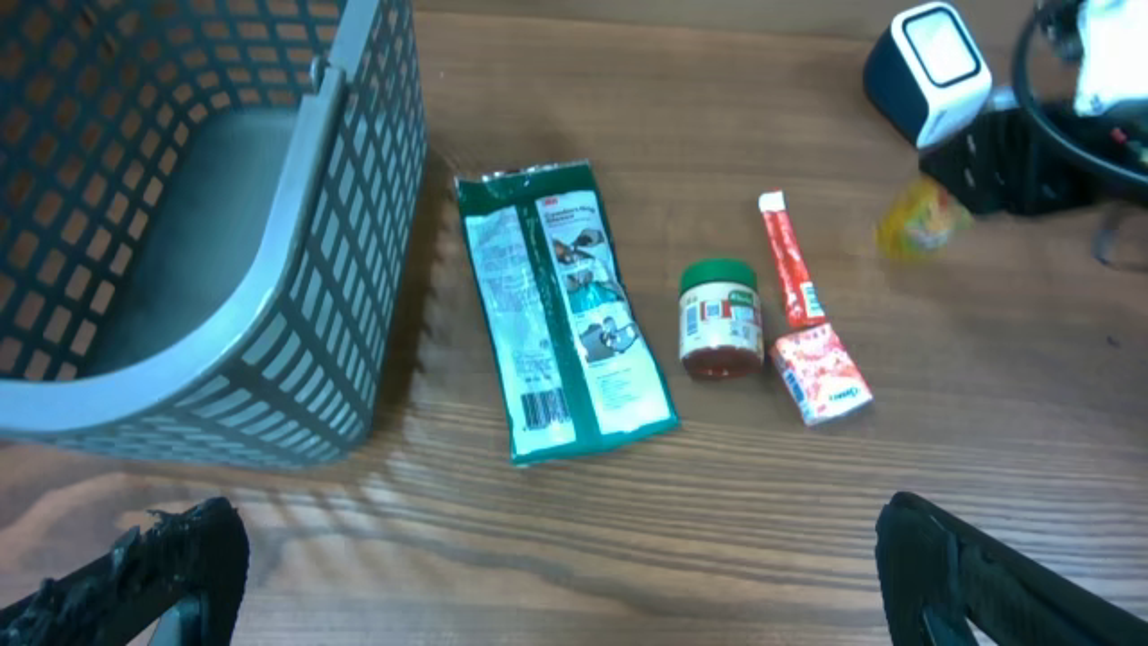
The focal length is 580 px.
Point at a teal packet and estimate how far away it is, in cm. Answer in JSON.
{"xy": [587, 402], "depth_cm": 47.7}
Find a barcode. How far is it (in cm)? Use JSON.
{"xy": [544, 404], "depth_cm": 47.5}
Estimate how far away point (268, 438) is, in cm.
32.8
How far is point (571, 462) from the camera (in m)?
0.471
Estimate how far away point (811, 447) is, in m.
0.482
